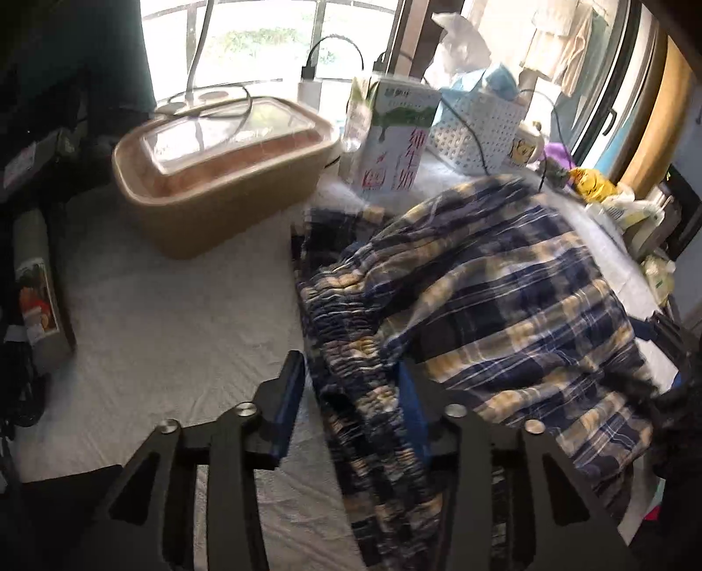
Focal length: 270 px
Question: Need the farther of the spot at pixel (469,151) and the spot at pixel (289,500) from the camera. Answer in a sentence.
Answer: The spot at pixel (469,151) is further away.

Question: Can you tell if the spot at pixel (533,129) is closer to the camera than the spot at pixel (202,288)?
Answer: no

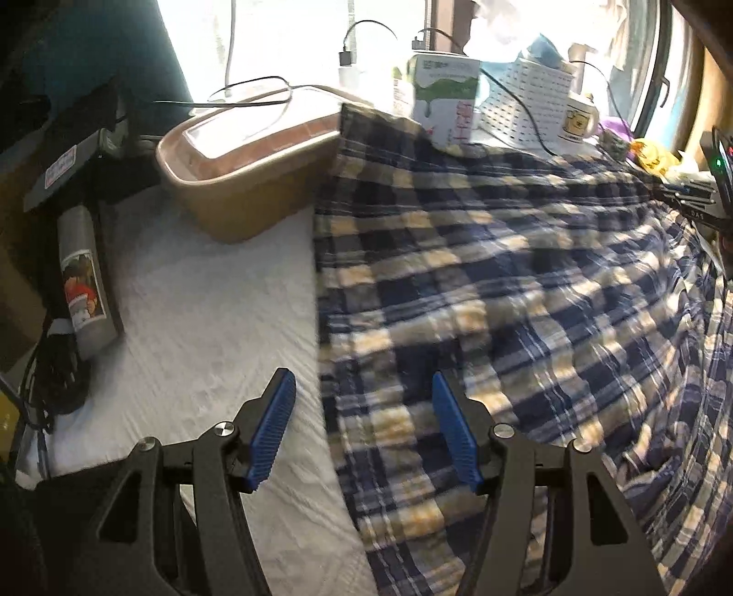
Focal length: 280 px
Question: Need the farther of the spot at pixel (217,176) and the spot at pixel (167,209) from the camera. Answer in a sentence.
Answer: The spot at pixel (167,209) is further away.

Question: Can you tell if the spot at pixel (305,214) is closer to the camera than the spot at pixel (532,302)?
Answer: no

